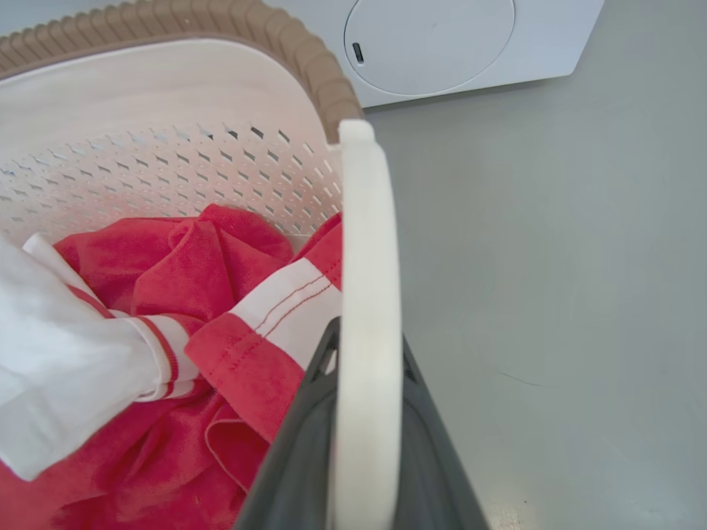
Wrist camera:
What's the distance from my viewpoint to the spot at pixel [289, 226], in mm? 211 mm, roughly.
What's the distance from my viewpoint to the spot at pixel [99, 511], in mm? 146 mm, roughly.
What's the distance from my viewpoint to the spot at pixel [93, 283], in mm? 203 mm, roughly.
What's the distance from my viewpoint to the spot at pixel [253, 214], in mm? 205 mm, roughly.
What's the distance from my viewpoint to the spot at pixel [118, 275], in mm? 202 mm, roughly.
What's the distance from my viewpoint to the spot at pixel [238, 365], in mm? 127 mm, roughly.
